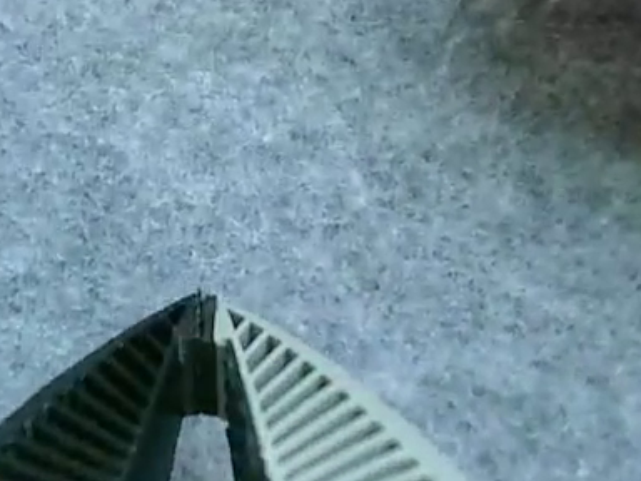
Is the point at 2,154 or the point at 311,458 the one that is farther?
the point at 2,154

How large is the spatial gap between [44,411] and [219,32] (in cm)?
7.7

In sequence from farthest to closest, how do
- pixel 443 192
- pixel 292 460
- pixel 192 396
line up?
pixel 443 192 > pixel 192 396 > pixel 292 460

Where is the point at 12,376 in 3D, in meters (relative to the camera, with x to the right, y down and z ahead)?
(-0.053, 0.024, 0.127)

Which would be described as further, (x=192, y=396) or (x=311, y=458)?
(x=192, y=396)

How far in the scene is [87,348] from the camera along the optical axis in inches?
5.14

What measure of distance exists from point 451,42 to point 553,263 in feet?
0.153

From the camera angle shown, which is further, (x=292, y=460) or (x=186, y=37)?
(x=186, y=37)

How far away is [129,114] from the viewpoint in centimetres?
13.4

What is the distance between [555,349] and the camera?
0.149 m

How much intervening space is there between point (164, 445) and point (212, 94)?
6.4 centimetres

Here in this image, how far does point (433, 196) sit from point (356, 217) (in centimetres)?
1.6

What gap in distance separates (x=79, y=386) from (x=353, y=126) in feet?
0.232

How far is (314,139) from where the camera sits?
0.141 m

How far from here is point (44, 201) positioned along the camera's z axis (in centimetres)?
13.0

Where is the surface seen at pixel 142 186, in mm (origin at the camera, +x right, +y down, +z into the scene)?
(-32, -10, 134)

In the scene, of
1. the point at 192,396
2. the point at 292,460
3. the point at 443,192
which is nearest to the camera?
the point at 292,460

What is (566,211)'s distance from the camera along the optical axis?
0.496 feet

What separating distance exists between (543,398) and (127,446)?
3.35 inches

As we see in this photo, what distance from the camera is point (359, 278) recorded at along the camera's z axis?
142 millimetres

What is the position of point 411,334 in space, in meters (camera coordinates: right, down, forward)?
(0.017, 0.017, 0.143)

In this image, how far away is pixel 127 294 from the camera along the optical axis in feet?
0.435

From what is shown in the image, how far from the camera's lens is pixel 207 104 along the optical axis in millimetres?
137
